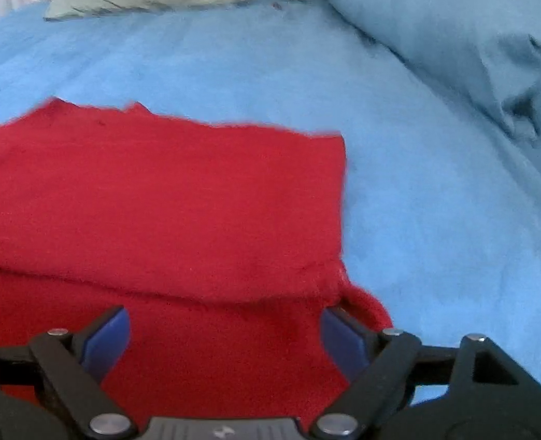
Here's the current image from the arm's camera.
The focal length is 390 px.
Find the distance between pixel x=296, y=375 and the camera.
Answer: Close to 5.1in.
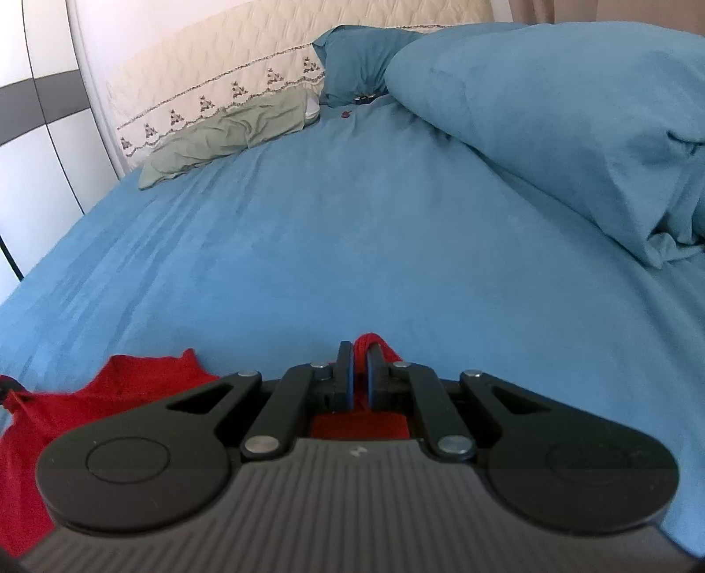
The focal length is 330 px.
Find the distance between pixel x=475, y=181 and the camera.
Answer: Close to 13.0in.
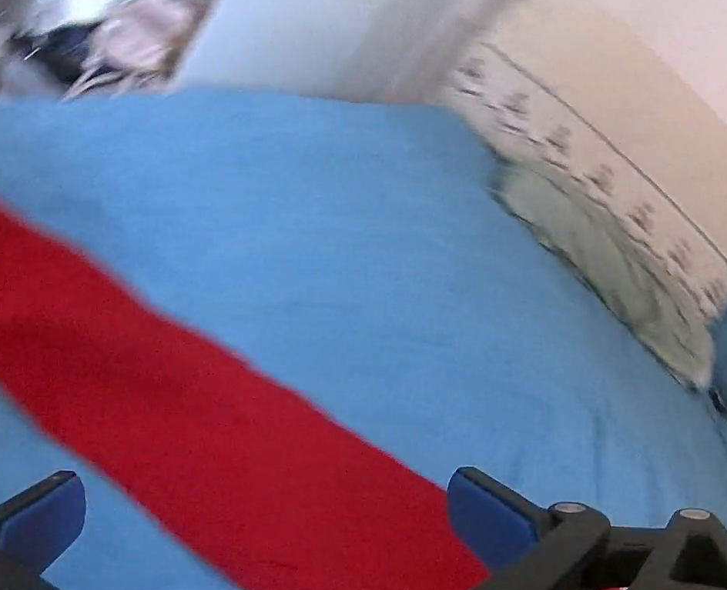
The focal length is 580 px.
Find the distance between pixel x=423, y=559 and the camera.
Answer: Close to 11.4in.
